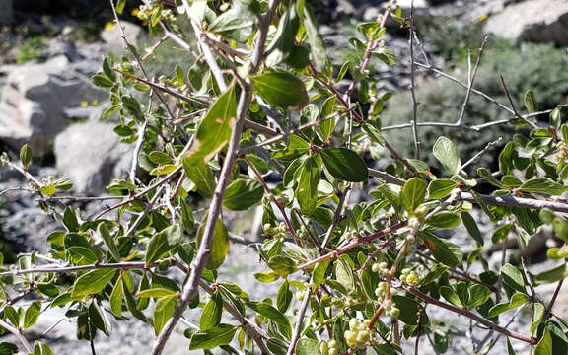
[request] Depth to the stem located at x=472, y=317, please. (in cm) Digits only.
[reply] 34.4
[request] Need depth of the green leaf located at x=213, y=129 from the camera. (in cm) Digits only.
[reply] 25.0
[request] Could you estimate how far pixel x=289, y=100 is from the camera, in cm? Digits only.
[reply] 26.5
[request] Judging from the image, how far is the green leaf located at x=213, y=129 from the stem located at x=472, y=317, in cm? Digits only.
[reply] 17.1
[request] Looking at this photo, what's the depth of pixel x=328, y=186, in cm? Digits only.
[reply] 38.3
